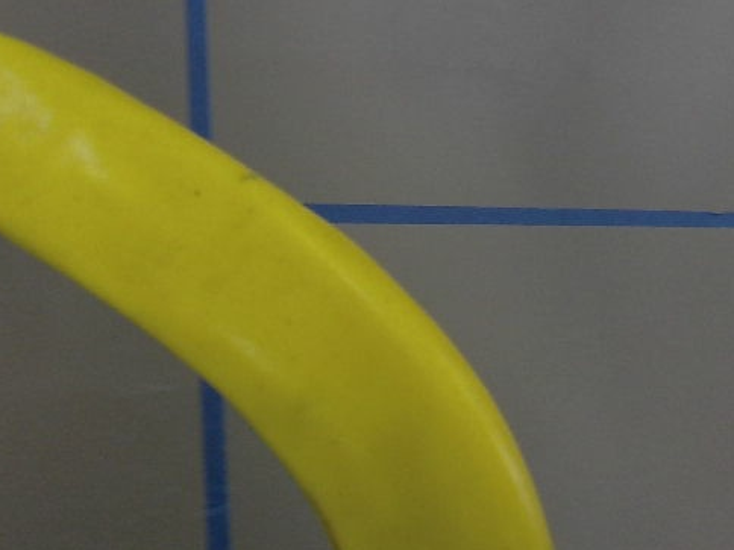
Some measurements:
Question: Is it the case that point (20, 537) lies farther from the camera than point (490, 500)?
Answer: Yes

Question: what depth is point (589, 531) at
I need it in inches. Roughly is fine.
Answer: 15 inches

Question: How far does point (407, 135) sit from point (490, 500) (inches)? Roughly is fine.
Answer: 11 inches

